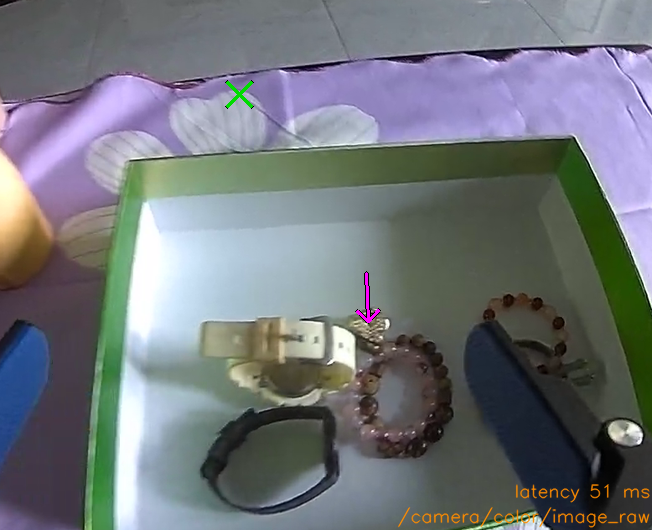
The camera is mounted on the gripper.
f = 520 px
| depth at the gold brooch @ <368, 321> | 0.296 m |
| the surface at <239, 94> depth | 0.406 m |
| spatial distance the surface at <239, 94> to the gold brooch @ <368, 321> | 0.227 m |
